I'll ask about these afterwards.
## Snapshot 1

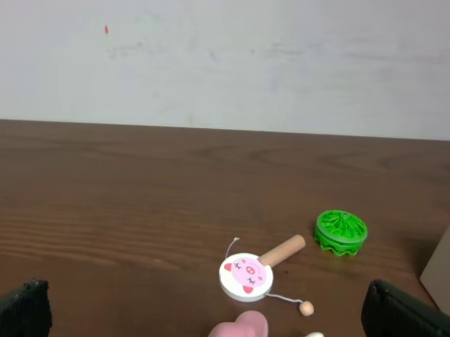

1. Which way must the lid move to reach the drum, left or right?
left
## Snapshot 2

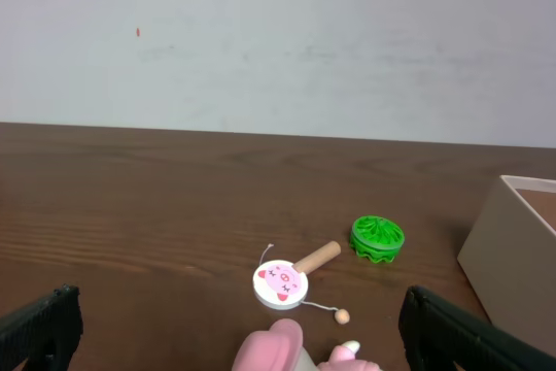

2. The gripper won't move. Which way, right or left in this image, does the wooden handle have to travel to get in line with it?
left
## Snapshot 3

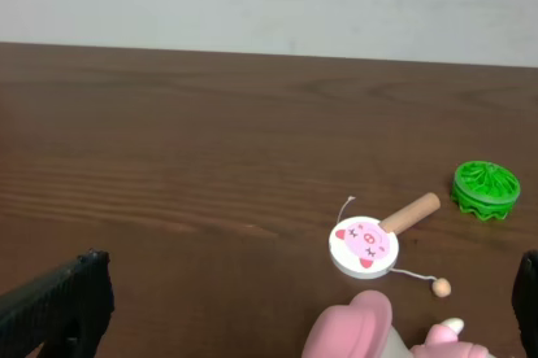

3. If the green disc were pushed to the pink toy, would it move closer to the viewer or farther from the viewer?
closer
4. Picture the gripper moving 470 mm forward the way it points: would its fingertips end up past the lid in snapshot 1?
Yes
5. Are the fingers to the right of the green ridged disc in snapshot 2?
No
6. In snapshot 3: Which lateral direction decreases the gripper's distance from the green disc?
right
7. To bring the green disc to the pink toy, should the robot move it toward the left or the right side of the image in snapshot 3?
left
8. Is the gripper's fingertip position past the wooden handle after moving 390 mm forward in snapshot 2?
Yes
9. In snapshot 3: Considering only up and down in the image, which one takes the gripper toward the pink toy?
down
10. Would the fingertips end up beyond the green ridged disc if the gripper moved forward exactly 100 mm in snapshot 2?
No
